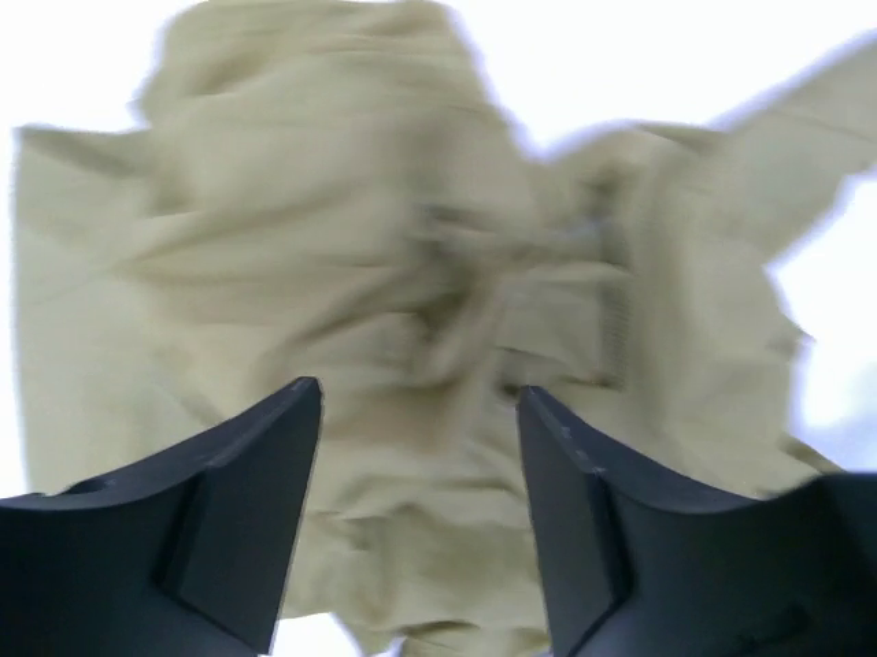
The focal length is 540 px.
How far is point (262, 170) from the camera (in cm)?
23.1
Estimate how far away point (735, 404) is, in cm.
26.5
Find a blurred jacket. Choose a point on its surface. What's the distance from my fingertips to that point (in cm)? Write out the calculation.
Where the fingertips would meet: pixel (416, 393), depth ≈ 14.9 cm
Blurred jacket: pixel (413, 247), depth ≈ 25.0 cm
Ahead = object depth - fingertip depth = 25.0 - 14.9 = 10.1 cm
Right of the fingertips ≈ -0.6 cm
Down from the fingertips ≈ -5.7 cm
Total distance = sqrt(ahead^2 + right^2 + down^2) = sqrt(10.1^2 + (-0.6)^2 + (-5.7)^2) = 11.6 cm
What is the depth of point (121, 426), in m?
0.25
